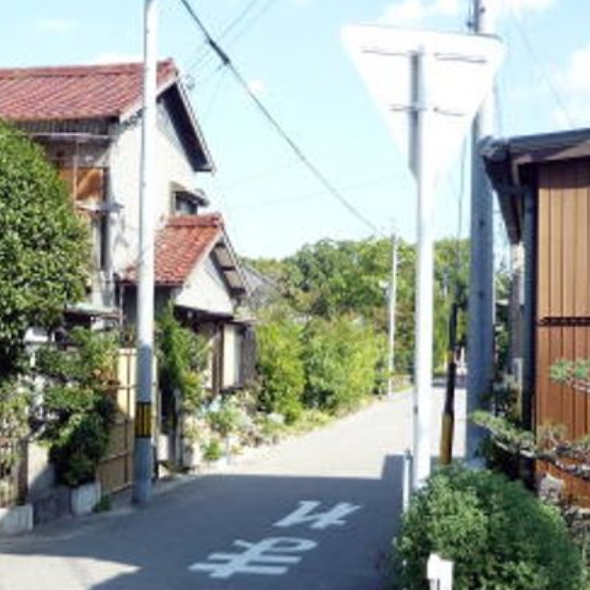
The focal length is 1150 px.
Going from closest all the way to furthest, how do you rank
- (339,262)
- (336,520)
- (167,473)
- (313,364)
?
(336,520)
(167,473)
(313,364)
(339,262)

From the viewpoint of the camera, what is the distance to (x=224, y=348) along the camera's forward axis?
28.9 metres

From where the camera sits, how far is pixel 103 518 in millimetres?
15692

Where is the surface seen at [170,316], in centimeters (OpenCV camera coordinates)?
(-231, 39, 2130)

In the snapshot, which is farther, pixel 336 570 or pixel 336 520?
pixel 336 520

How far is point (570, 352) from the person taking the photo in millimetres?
8864

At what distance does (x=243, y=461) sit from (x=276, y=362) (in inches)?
301

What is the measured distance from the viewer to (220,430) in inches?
1001

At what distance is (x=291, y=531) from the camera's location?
1454cm

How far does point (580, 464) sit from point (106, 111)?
51.3 ft

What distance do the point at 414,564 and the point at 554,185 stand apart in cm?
431

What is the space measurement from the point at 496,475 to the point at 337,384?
33412 mm

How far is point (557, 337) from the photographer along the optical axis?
8.90m

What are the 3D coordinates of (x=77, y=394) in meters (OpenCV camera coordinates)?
(-2.97, 1.36, 15.60)

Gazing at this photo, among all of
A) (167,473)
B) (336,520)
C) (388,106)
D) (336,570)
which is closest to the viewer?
(388,106)

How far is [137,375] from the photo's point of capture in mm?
17578

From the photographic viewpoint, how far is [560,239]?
8851mm

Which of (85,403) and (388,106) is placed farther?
(85,403)

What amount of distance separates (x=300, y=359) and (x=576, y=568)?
29415 millimetres

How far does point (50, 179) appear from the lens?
1427 centimetres

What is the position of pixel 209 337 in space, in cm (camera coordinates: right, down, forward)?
(-200, 101, 2706)

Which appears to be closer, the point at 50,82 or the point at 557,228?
the point at 557,228

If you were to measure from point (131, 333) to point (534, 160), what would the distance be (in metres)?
12.1
